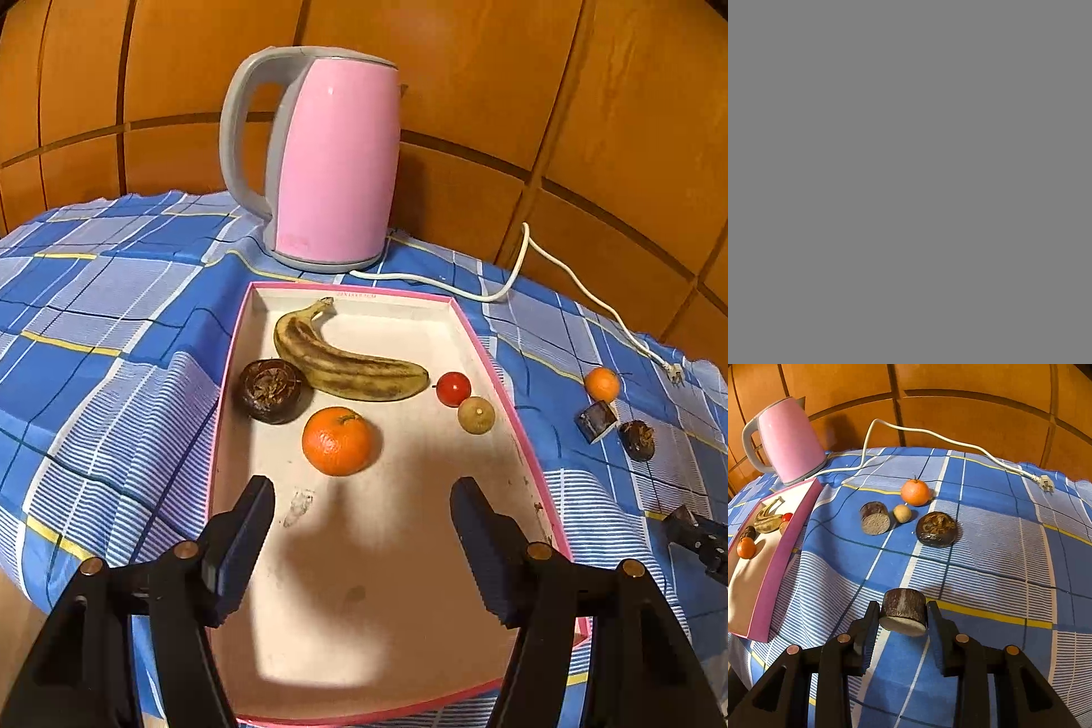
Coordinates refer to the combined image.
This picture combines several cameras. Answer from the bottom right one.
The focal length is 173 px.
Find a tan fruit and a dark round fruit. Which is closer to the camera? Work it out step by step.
Tan fruit: pixel (902, 513), depth ≈ 20.7 cm
Dark round fruit: pixel (936, 529), depth ≈ 17.8 cm
Comparison: 17.8 < 20.7
Answer: dark round fruit
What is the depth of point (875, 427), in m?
0.36
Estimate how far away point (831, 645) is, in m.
0.07
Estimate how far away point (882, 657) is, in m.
0.13
